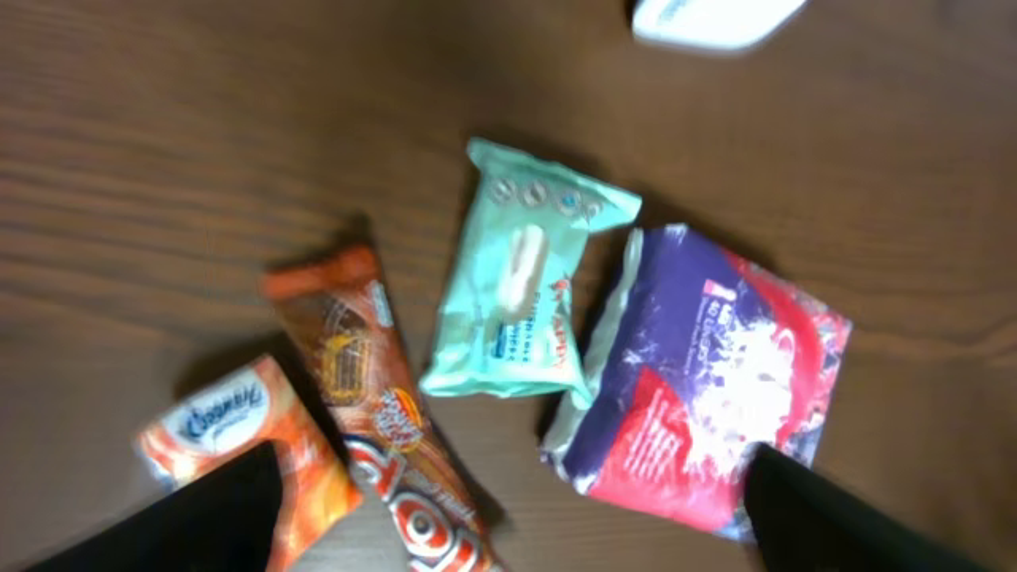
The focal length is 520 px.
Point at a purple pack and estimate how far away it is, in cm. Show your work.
Location: (711, 359)
Opposite edges: (651, 512), (756, 265)
Size in the image = sqrt((756 - 651)^2 + (512 - 265)^2) = 268 px
Actual size ≈ 12.7 cm
Depth = focal length * actual size / size in the image = 520 * 12.7 / 268 = 24.6 cm
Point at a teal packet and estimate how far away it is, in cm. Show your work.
Location: (506, 355)
Opposite edges: (510, 395), (556, 163)
Size in the image = sqrt((556 - 510)^2 + (395 - 163)^2) = 237 px
Actual size ≈ 11.0 cm
Depth = focal length * actual size / size in the image = 520 * 11.0 / 237 = 24.1 cm
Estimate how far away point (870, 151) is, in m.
0.349
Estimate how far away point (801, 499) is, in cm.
7.4
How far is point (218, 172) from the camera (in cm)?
22.8
